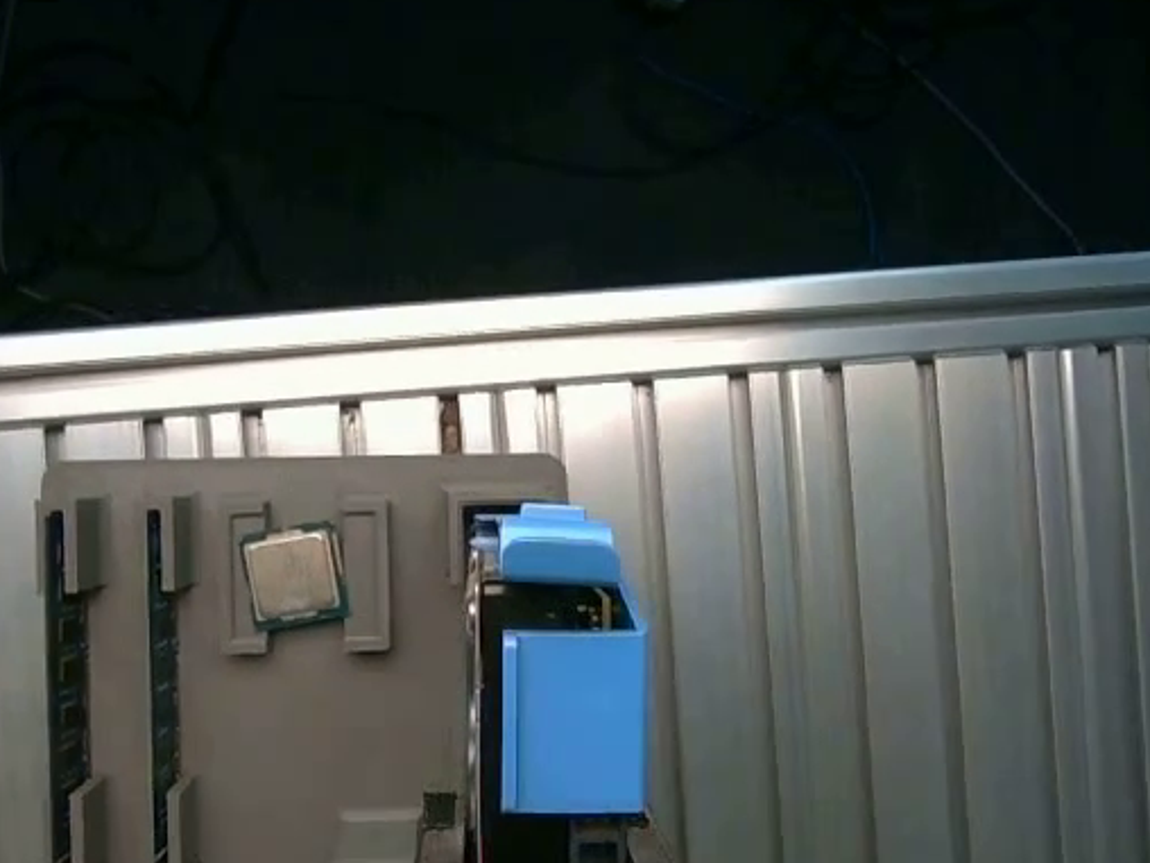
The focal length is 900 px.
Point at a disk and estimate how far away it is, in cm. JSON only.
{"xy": [573, 712], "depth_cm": 11.9}
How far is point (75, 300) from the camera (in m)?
1.190
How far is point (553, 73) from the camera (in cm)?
121.7
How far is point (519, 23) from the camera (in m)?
1.214
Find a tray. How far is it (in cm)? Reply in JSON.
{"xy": [383, 748], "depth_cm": 35.7}
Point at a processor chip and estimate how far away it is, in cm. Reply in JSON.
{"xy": [295, 578], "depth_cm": 34.4}
